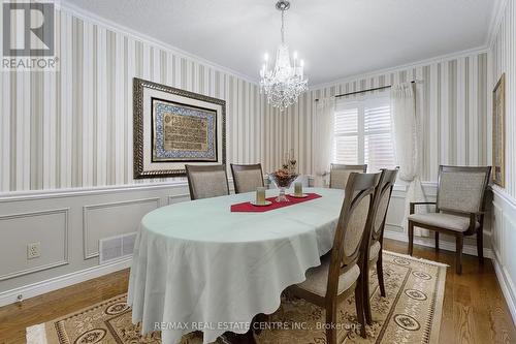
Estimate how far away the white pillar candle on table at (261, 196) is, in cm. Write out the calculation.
Edge pixels: (260, 186), (260, 204)
Physical size: about 14.1 cm
Size in pixels = 204 - 186 = 18 px
Focal length: about 250 px
Depth = focal length * physical size / size in pixels = 250 * 14.1 / 18 = 195.8 cm
